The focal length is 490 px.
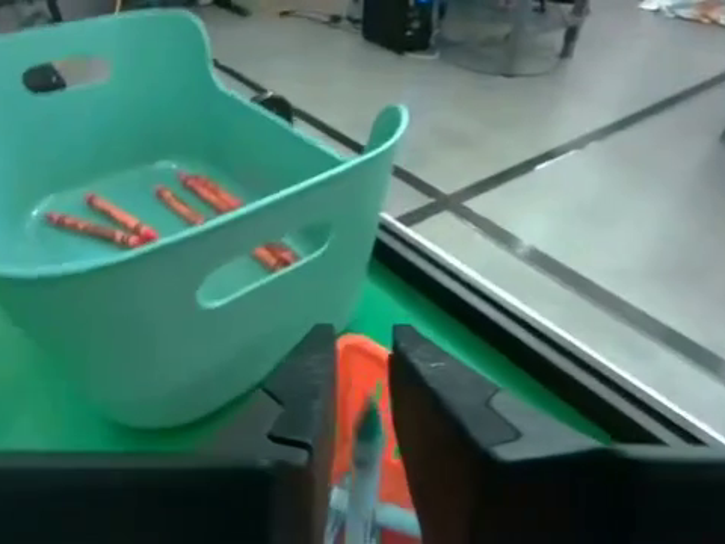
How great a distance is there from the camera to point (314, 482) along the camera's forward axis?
0.06 meters

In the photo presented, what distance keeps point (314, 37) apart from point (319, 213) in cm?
368.5

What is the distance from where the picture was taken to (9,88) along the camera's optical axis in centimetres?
30.7

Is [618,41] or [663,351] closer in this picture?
[663,351]

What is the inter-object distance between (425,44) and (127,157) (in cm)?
311.4

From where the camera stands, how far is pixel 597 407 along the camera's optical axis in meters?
0.24

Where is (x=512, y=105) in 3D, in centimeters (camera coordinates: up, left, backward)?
(87.4, -77.9, -262.4)

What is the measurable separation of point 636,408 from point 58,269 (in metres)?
0.24

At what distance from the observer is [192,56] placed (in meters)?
0.35

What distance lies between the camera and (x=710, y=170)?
2.16m

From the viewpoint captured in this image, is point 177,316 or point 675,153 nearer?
point 177,316

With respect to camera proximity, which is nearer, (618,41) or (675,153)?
(675,153)

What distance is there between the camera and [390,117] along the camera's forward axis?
22.3 cm

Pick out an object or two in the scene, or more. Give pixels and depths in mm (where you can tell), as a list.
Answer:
- smooth teal tray (148, 213): 353 mm
- thin silvery grey crayon (361, 455)

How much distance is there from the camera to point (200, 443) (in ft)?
0.73

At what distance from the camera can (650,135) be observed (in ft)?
7.87

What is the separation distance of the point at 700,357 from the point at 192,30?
5.003ft

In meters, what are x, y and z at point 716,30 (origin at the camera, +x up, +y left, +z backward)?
(1.718, -2.515, -3.659)
